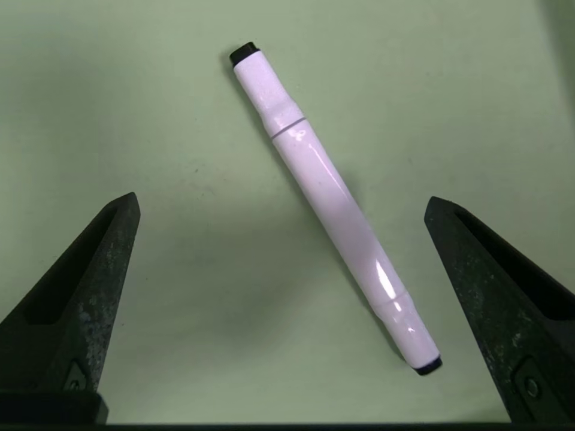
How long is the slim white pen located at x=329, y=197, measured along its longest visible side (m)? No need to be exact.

0.15 meters or so.

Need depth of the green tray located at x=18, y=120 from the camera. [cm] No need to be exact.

16 centimeters or so.

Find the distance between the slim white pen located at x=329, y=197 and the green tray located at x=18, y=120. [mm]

Estimated: 133 millimeters.

